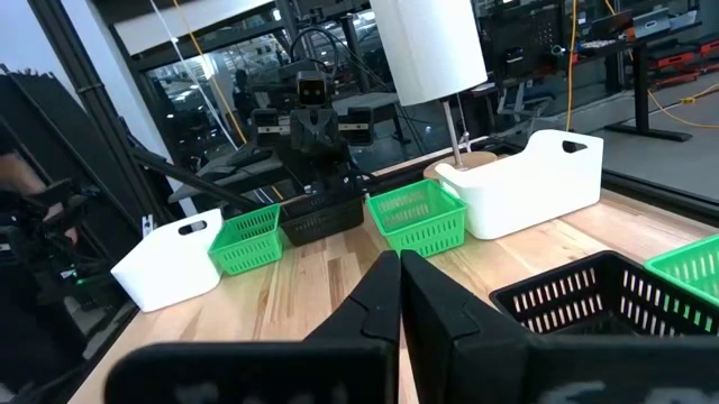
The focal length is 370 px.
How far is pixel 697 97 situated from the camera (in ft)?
10.234

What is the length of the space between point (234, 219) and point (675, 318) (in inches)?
24.94

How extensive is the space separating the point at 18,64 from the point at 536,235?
328.8cm

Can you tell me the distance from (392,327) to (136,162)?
2.484 feet

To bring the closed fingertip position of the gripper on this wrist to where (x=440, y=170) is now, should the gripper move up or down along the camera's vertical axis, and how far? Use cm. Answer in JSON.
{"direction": "up", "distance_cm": 6.5}

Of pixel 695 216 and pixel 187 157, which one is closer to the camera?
pixel 695 216

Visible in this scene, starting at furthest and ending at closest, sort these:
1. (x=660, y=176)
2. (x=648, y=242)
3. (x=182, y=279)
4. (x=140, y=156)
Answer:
1. (x=660, y=176)
2. (x=140, y=156)
3. (x=182, y=279)
4. (x=648, y=242)

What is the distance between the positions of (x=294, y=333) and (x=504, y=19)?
219.1 centimetres

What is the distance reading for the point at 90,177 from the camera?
240.0cm

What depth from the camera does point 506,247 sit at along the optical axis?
0.447 meters

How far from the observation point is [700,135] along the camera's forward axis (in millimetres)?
2447

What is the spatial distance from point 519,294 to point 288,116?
0.436 metres

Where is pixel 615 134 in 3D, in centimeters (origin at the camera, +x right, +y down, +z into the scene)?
(201.4, -55.4, 292.7)

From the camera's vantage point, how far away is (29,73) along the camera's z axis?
2.368 metres

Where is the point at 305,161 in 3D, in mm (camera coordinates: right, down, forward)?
(-126, -83, 733)

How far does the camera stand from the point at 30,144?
205.3 centimetres

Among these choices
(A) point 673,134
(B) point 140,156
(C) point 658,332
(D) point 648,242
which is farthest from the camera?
(A) point 673,134

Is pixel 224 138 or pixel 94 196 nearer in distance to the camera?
pixel 94 196

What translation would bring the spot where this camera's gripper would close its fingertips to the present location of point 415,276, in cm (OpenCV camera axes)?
(0.1, -0.1, -2.4)

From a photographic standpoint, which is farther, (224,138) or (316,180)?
(224,138)

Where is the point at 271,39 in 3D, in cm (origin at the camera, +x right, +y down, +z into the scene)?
(-88.8, -150.3, 334.2)

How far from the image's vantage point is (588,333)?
0.299 m

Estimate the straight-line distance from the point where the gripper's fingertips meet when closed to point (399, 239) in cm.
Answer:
34.3

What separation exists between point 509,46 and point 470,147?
1637mm

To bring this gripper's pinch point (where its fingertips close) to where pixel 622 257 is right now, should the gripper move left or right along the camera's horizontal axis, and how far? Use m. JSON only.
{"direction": "right", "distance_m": 0.194}

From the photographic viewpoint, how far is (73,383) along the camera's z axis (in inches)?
17.49

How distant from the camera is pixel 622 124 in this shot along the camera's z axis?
10.037ft
